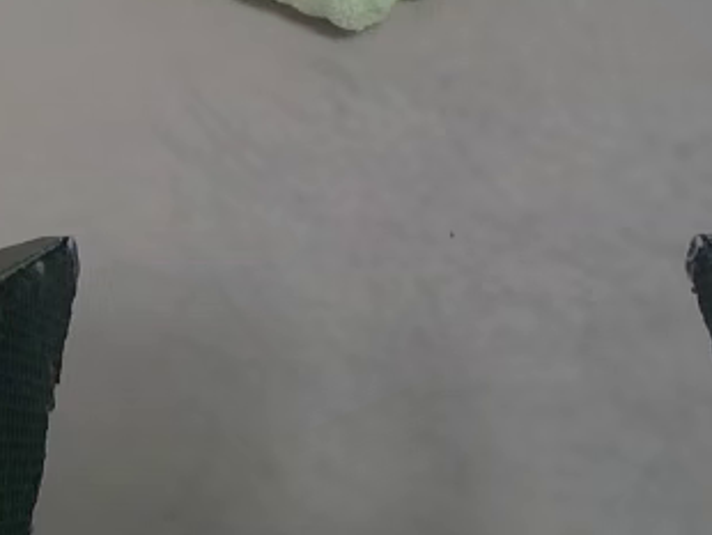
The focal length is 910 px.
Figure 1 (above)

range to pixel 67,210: 19.5 cm
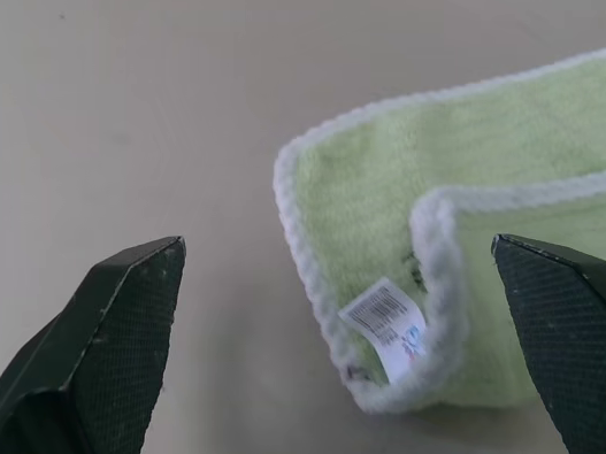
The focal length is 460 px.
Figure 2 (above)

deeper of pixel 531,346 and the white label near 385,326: The white label near 385,326
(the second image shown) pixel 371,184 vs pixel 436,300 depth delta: 3.3 cm
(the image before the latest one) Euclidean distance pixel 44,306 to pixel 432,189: 13.1 cm
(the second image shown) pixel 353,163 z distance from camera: 15.9 cm
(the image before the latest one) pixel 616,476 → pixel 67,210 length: 12.4 cm
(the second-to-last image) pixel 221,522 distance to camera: 15.3 cm
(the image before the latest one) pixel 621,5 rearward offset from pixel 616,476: 9.7 cm
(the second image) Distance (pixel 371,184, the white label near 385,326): 5.0 cm
